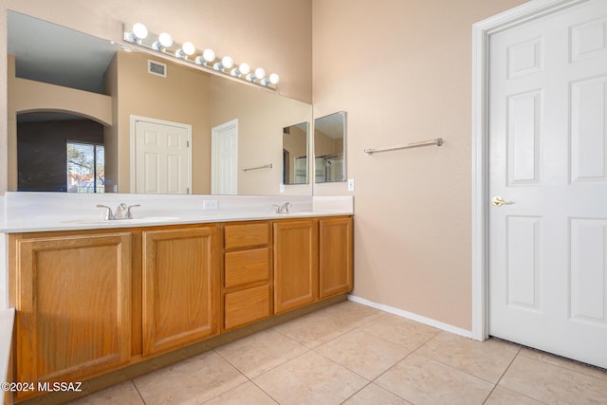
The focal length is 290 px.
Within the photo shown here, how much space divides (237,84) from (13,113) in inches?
56.6

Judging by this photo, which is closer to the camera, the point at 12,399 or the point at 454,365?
the point at 12,399

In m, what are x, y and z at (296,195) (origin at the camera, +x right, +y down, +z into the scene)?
(-0.07, -0.07, 2.86)

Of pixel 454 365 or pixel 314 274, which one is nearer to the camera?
pixel 454 365

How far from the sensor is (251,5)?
254 centimetres

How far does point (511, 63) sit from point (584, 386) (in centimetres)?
183

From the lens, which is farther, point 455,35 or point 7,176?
point 455,35

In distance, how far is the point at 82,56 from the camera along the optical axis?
1.76 meters

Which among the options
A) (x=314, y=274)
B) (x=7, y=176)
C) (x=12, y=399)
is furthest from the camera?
(x=314, y=274)

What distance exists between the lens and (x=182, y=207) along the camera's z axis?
212 centimetres

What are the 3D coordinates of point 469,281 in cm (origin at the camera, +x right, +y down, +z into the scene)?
(111, 52, 194)

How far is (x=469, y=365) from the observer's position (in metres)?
1.62

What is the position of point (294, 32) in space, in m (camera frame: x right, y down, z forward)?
(-0.09, -1.67, 2.87)

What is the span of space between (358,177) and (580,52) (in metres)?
1.57

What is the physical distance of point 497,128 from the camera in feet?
6.20

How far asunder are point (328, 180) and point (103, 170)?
1.82 meters

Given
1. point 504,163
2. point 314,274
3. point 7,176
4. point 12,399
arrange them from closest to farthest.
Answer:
point 12,399 < point 7,176 < point 504,163 < point 314,274

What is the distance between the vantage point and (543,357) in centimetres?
170

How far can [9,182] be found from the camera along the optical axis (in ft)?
4.94

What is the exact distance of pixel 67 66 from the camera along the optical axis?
1.72 m

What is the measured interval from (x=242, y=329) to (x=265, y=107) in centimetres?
187

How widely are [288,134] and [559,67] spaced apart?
6.60 ft

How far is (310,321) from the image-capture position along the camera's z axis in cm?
226
